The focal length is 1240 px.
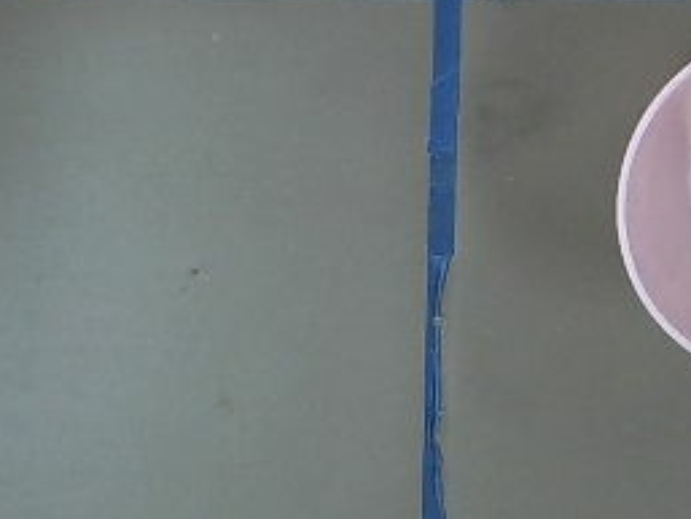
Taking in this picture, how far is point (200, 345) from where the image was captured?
0.487 m

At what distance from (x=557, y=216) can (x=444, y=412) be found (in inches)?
3.47

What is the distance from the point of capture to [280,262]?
0.475m

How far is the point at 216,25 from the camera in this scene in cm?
45.4

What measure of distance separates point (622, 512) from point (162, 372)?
7.32 inches

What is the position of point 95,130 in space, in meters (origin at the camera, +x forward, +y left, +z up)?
(0.468, 0.093, 0.048)

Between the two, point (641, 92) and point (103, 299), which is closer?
point (641, 92)

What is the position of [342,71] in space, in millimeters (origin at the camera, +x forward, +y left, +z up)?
(455, 1, 69)

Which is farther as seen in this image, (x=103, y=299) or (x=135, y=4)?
(x=103, y=299)

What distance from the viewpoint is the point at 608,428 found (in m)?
0.482

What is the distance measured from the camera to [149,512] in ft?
1.661

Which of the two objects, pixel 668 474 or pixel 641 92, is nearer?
pixel 641 92

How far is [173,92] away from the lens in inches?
18.18

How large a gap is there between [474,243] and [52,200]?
16.0 cm

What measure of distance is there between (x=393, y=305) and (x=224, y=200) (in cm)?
7.5

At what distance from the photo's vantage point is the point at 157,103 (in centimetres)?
46.3

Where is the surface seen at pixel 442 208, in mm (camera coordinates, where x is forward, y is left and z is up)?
(465, -36, 19)

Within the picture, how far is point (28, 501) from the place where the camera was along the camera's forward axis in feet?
1.671

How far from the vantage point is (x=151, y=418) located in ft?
1.626

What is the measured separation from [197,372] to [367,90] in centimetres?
12.8

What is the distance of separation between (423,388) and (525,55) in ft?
0.439
